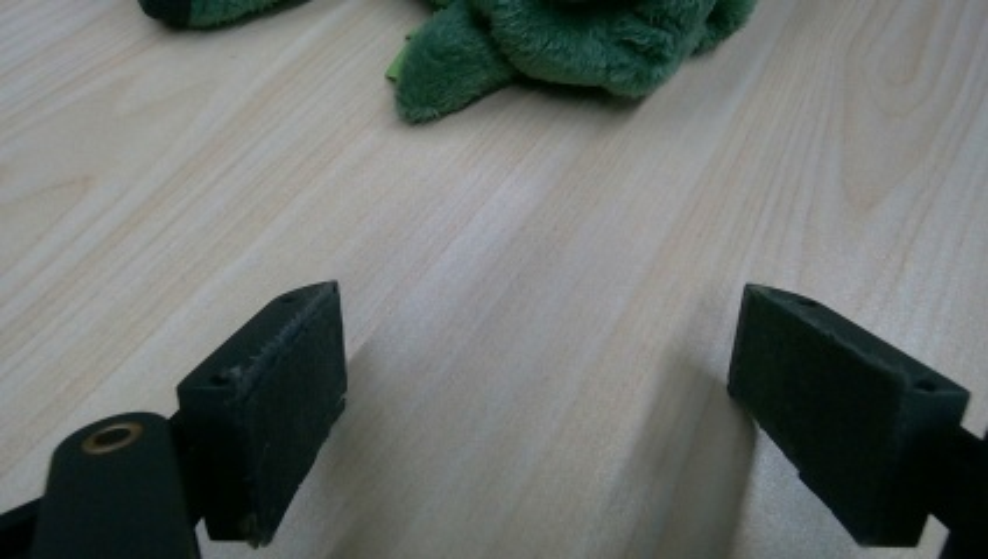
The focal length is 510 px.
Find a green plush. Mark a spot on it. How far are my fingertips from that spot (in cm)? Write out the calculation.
Where the fingertips would meet: pixel (537, 313), depth ≈ 11.4 cm
Green plush: pixel (611, 45), depth ≈ 12.5 cm
Ahead = object depth − fingertip depth = 12.5 − 11.4 = 1.1 cm
Right of the fingertips ≈ 2.0 cm
Down from the fingertips ≈ -6.6 cm
Straight-line distance = √(ahead² + right² + down²) = √(1.1² + 2.0² + (-6.6)²) = 7.0 cm
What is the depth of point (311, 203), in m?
0.124
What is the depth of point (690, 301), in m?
0.112
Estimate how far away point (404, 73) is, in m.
0.131
